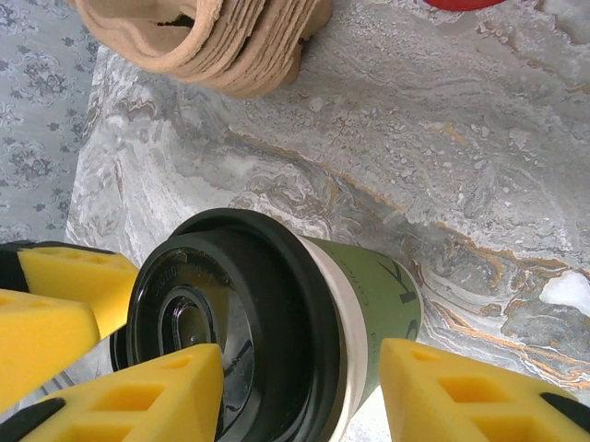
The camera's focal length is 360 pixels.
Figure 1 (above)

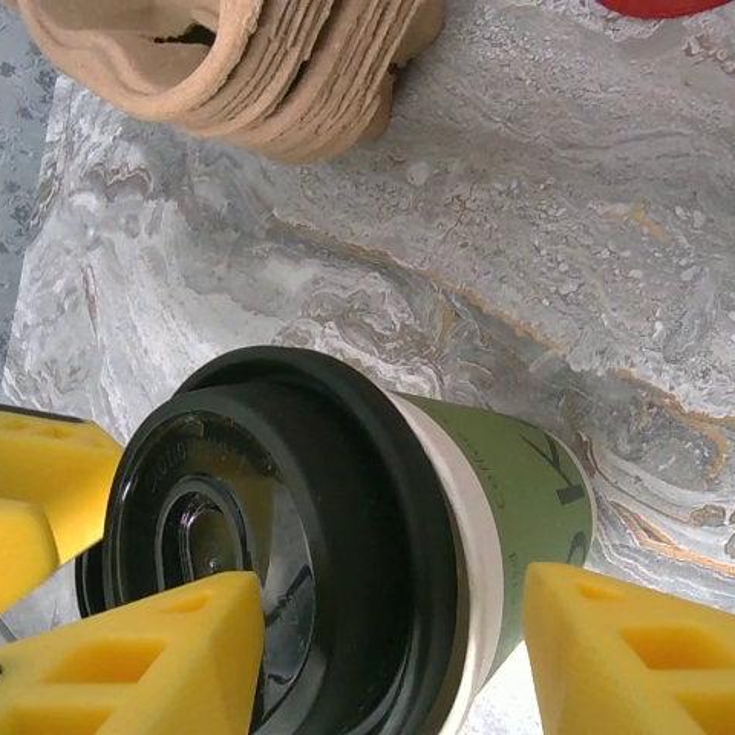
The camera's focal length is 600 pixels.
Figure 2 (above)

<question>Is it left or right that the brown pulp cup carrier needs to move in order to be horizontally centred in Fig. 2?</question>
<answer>right</answer>
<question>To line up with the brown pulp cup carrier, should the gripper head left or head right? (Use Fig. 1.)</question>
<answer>left</answer>
